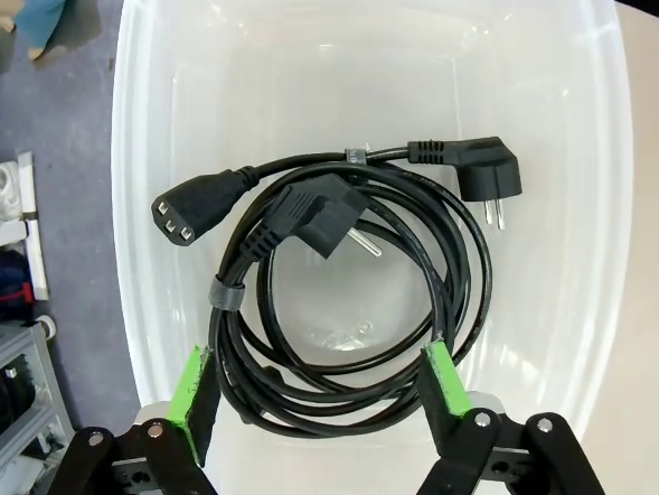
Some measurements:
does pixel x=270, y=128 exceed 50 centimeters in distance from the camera no
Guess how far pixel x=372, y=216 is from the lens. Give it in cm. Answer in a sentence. The camera sees pixel x=372, y=216 at a depth of 23.6 centimeters.
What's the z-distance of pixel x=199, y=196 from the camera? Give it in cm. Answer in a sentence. From the lens, pixel x=199, y=196 is about 16.3 centimeters away.
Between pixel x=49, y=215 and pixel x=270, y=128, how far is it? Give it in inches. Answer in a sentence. A string stretched from pixel x=270, y=128 to pixel x=49, y=215 would measure 48.4 inches.
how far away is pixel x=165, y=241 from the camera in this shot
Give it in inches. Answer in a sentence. Looking through the camera, pixel x=165, y=241 is about 6.3 inches away.
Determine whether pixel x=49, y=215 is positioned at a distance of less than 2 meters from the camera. yes
